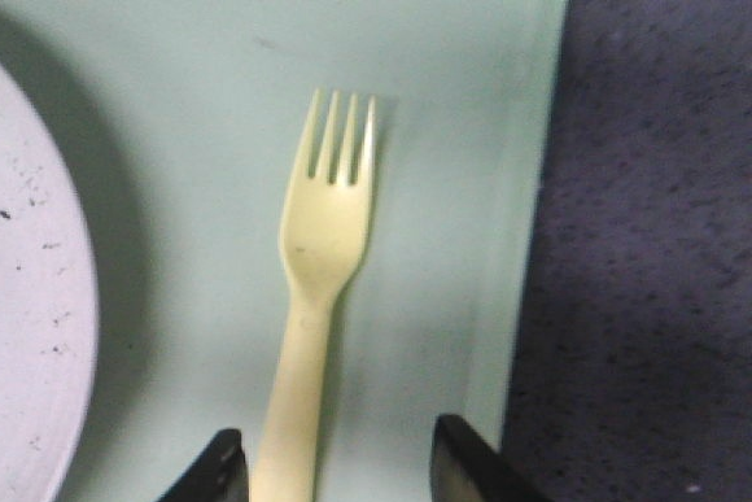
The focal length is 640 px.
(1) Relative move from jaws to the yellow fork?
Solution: Left by 0.2 in; up by 1.0 in; forward by 3.2 in.
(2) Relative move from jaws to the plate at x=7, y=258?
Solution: Left by 3.9 in; up by 0.6 in; forward by 3.2 in.
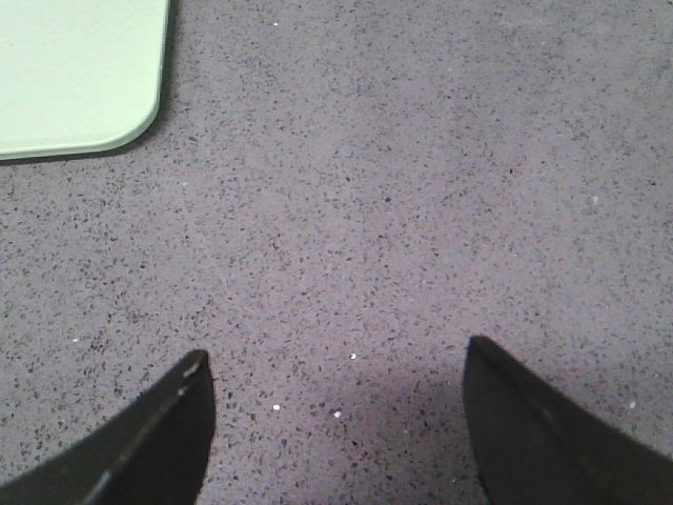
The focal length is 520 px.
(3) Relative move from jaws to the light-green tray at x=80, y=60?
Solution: Left by 6.9 in; up by 2.4 in; forward by 10.7 in.
